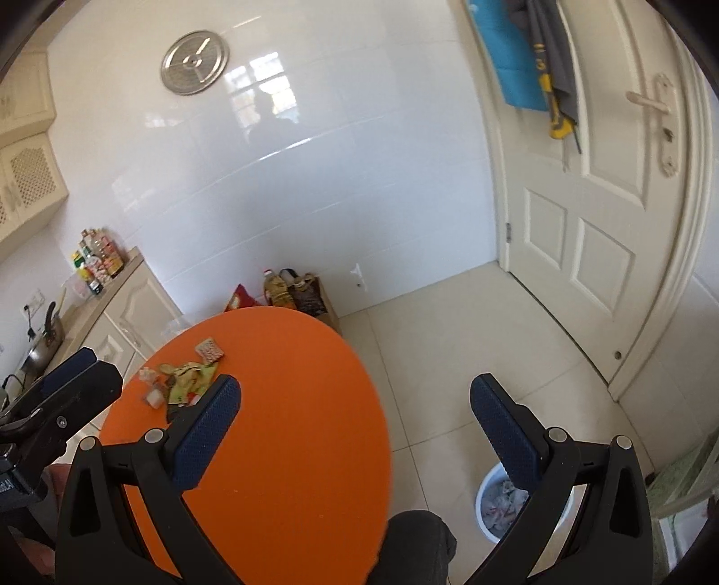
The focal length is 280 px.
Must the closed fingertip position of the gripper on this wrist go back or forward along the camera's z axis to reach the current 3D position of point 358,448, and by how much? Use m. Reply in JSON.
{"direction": "forward", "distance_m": 0.105}

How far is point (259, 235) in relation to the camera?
113.3 centimetres

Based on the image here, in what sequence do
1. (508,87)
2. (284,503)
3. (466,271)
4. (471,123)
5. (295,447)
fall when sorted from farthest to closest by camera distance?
(466,271) → (471,123) → (508,87) → (295,447) → (284,503)

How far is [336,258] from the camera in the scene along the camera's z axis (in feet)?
4.158

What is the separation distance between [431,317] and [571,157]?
36.78 inches

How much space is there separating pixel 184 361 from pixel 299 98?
3.154 ft

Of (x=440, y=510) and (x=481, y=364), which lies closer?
(x=440, y=510)

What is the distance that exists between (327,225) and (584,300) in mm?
1101

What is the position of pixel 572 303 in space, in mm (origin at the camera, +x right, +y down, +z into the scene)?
(884, 30, 859)

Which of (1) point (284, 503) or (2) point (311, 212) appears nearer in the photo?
(1) point (284, 503)

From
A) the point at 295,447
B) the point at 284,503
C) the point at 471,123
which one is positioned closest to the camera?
the point at 284,503

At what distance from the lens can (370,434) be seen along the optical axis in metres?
0.243

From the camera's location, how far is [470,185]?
45.14 inches

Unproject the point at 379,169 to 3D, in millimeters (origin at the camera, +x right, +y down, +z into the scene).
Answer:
(110, -519, 1058)

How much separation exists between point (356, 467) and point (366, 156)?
1.075m

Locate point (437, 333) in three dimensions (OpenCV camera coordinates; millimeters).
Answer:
(383, 164, 1195)

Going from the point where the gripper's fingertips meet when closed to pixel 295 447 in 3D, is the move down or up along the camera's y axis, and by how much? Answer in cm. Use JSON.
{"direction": "down", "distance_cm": 11.9}

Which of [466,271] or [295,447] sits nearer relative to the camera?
[295,447]

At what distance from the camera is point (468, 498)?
24.93 inches

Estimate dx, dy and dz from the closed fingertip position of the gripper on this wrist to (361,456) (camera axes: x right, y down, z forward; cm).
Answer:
(0.8, 11.2, 9.7)

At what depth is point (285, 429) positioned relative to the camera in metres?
0.271

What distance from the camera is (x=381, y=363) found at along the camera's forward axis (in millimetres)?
1165

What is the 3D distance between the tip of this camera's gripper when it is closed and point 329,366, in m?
0.204

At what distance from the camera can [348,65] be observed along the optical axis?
785mm

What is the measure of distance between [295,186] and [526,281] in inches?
45.54

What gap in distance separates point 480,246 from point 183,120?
1.530m

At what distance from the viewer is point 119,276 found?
88.4 cm
